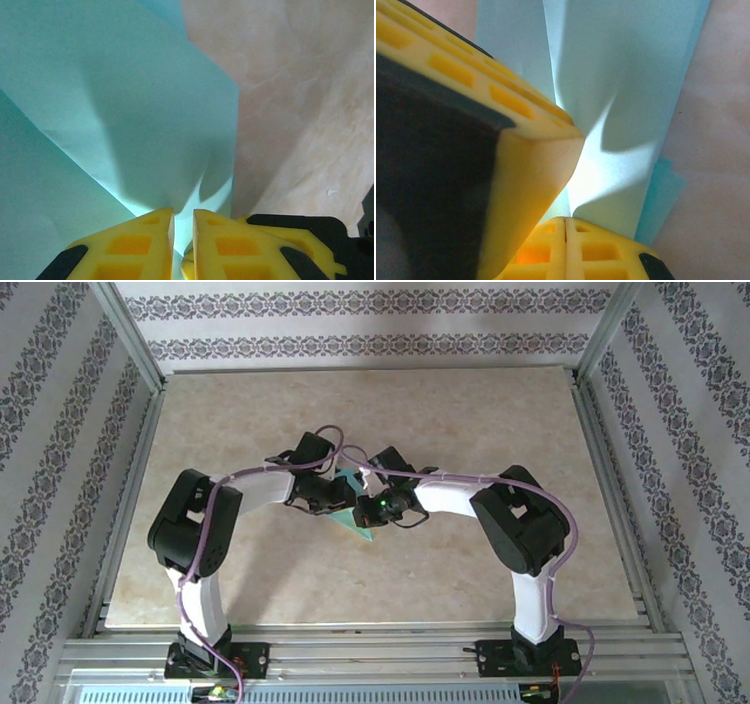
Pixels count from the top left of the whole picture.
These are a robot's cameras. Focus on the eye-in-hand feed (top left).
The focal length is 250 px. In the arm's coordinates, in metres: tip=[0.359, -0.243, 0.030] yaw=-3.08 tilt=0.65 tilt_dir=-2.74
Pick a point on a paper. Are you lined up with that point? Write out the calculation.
Paper: pixel (109, 103)
Spot straight below the gripper: (166, 206)
Gap right in the picture ≈ -0.020 m
Gap up in the picture ≈ 0.044 m
Picture right, in the arm's axes = (cos(yaw), sin(yaw)) = (cos(-3.08), sin(-3.08)) = (-0.998, -0.062)
Picture up, in the arm's axes = (-sin(yaw), cos(yaw)) = (0.062, -0.998)
Move = gap right · picture right + gap up · picture up = -0.020 · (-0.998, -0.062) + 0.044 · (0.062, -0.998) = (0.023, -0.043) m
Goal = tip + move = (0.359, -0.243) + (0.023, -0.043) = (0.382, -0.286) m
Length of the move = √(0.023² + (-0.043)²) = 0.049 m
Lined up (within 0.02 m)? 0.049 ≥ 0.02, so no
